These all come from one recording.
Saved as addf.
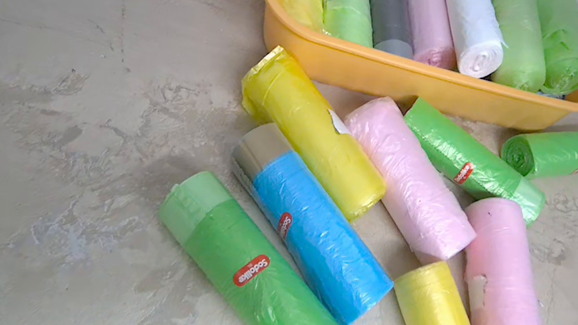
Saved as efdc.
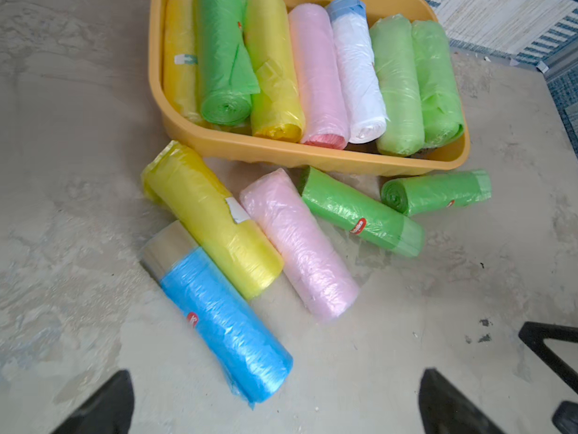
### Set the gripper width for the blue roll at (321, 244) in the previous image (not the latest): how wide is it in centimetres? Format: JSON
{"result_cm": 4.4}

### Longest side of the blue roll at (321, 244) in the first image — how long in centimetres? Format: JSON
{"result_cm": 14.4}

